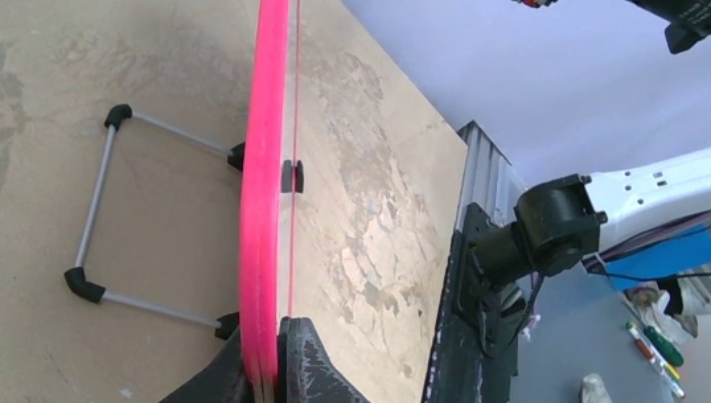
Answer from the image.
**Question:** What's the range from the camera to the point at (407, 184), in mm?
**Answer:** 681 millimeters

**Question:** Using depth, how far is the point at (617, 83) from the point at (37, 327), in mm?
**Answer:** 801 millimeters

**Question:** Not the pixel distance, the real one: how far is the point at (668, 268) from the point at (406, 31), in mm?
**Answer:** 513 millimeters

**Question:** How far from the camera would you say the point at (617, 83) is, in mm?
**Answer:** 837 millimeters

**Question:** what is distance of the point at (612, 308) to the camera
[mm]
**Answer:** 981 millimeters

**Question:** Camera-to-point at (477, 111) range, in mm?
**Answer:** 905 millimeters

